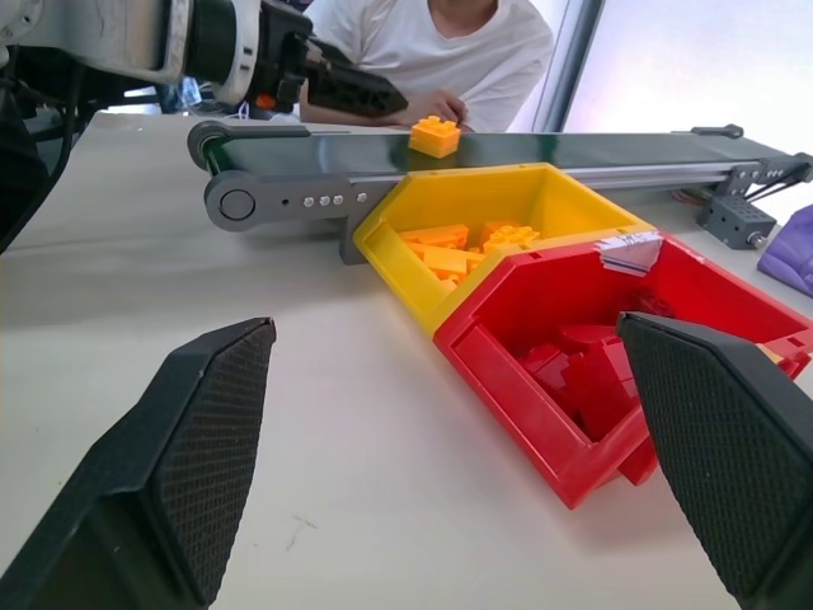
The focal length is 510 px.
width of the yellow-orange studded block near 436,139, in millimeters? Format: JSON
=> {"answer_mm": 42}
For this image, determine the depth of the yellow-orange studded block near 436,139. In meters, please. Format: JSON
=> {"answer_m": 0.413}
